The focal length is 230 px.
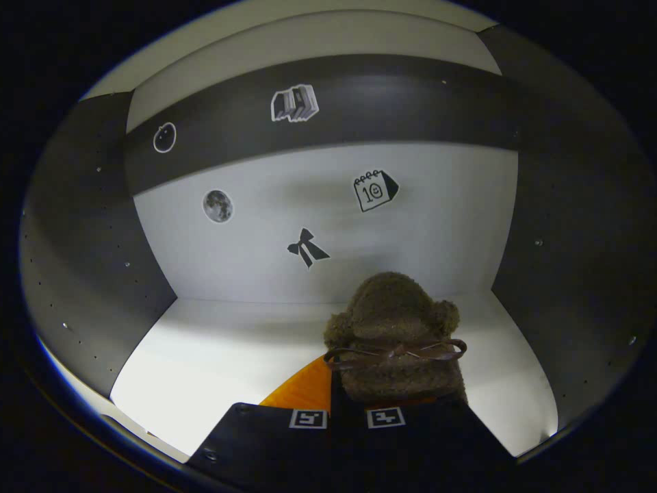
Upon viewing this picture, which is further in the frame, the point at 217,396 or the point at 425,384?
the point at 217,396

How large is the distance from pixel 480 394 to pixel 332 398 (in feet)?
0.500

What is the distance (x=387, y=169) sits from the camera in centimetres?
19.0

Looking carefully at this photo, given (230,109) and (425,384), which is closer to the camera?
(425,384)

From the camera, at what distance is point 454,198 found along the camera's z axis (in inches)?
7.63

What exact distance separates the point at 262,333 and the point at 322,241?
0.470ft

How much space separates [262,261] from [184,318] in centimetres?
17.3

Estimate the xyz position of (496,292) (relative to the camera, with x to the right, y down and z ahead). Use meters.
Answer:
(0.222, 0.069, 0.222)

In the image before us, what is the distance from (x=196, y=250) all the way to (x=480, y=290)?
0.391m

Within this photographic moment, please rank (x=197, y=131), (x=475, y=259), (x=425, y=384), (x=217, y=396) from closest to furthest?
(x=425, y=384) → (x=217, y=396) → (x=197, y=131) → (x=475, y=259)

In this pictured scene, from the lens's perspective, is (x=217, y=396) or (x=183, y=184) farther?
(x=183, y=184)

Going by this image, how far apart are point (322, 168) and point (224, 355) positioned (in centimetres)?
25.1

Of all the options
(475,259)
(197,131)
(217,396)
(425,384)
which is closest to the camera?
(425,384)

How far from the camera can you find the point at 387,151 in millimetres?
182

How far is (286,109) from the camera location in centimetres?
17.0

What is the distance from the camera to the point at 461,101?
0.141 meters

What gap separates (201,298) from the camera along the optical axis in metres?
0.303

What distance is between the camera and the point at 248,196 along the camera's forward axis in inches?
8.48

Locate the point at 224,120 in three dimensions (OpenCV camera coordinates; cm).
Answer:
(-11.2, -15.1, 17.5)

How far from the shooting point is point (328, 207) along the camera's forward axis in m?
0.215

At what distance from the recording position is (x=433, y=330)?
104 millimetres

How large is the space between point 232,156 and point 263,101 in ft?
0.237

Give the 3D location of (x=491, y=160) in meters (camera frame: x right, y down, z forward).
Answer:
(0.168, -0.105, 0.166)
